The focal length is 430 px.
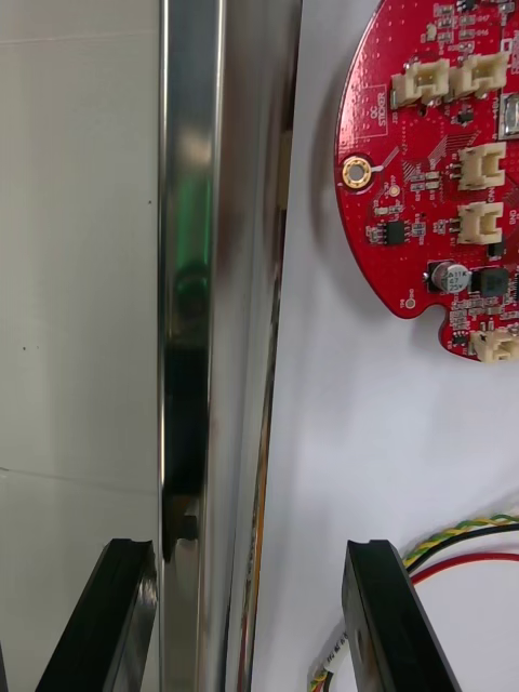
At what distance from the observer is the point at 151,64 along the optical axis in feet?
0.331

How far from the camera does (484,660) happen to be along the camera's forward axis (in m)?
0.143

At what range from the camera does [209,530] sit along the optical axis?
104 millimetres

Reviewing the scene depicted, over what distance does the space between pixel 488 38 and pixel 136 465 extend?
0.141 metres

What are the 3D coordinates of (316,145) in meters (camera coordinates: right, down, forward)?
(0.016, -0.047, 0.100)

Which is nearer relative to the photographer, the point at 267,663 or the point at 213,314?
the point at 213,314

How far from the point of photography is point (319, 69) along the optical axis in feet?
0.312

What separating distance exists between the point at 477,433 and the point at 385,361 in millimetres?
33

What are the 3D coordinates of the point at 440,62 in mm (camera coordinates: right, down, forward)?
(34, -51, 75)

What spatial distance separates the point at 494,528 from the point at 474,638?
4.6cm

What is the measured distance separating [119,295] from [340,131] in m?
0.072

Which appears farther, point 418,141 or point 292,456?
point 292,456

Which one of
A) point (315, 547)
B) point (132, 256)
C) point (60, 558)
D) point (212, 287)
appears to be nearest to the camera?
point (212, 287)

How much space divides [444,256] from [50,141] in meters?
0.102

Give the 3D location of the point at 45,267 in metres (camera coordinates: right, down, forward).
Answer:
(-0.058, -0.022, 0.121)

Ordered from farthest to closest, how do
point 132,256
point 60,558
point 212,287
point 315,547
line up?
point 60,558 → point 315,547 → point 132,256 → point 212,287

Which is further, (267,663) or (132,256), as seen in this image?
(267,663)

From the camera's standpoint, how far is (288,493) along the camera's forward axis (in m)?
0.132

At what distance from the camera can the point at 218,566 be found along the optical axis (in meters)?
0.113

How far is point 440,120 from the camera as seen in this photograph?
0.085 meters

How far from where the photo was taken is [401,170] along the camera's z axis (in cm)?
8.8

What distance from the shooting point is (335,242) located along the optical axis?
0.351 ft

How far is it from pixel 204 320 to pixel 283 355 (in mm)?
38
